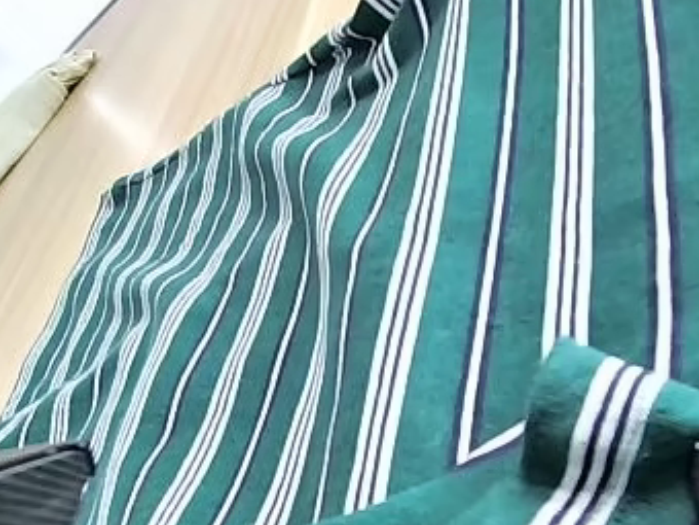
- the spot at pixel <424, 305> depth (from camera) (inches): 6
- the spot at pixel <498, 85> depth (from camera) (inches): 8
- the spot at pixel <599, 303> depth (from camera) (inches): 5
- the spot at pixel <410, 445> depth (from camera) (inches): 5
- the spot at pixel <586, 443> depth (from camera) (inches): 4
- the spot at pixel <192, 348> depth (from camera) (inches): 9
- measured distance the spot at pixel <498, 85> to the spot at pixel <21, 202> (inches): 20
